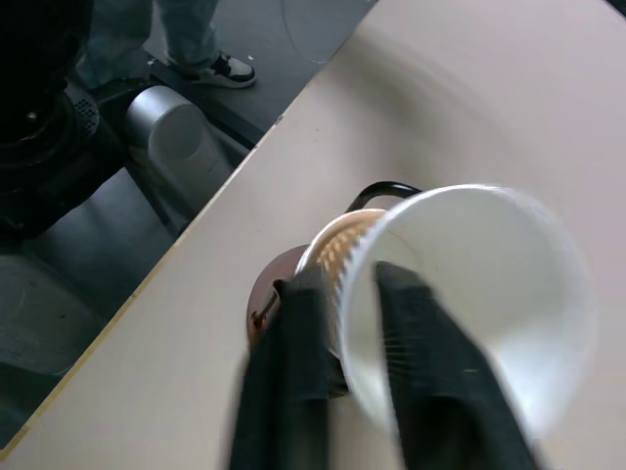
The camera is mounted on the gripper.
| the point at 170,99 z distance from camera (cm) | 42.6 |
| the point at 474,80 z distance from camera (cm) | 37.9 |
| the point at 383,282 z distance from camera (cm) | 8.4 |
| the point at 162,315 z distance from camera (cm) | 25.8 |
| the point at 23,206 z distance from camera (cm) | 36.7 |
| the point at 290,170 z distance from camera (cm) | 31.0 |
